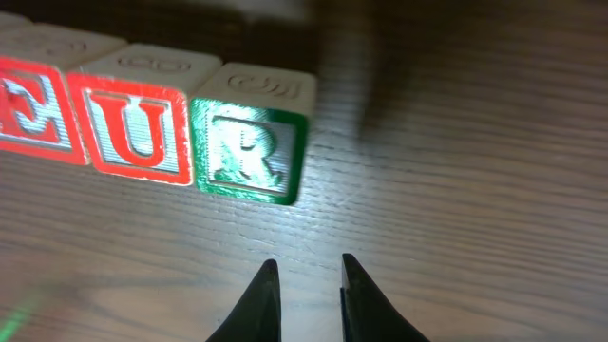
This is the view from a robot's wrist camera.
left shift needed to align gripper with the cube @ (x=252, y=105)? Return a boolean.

True

